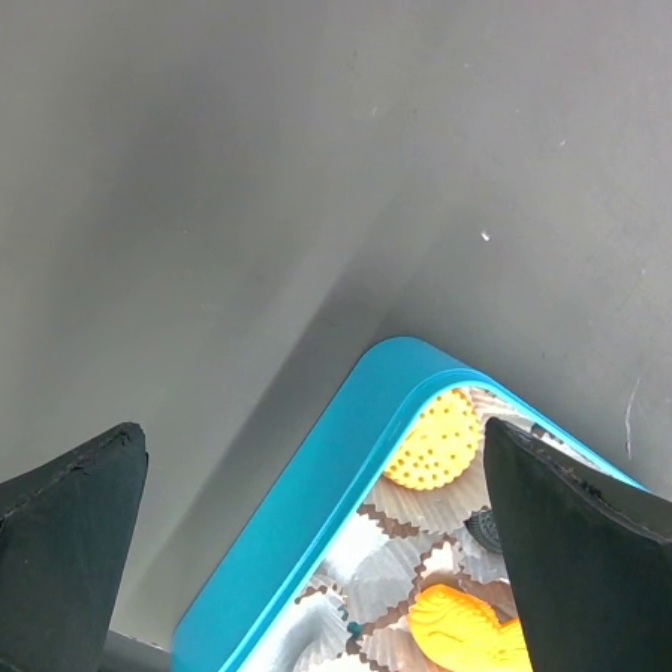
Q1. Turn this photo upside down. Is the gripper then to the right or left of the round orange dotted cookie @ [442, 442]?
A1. Right

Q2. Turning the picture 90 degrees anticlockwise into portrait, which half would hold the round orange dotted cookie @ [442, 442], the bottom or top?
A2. Top

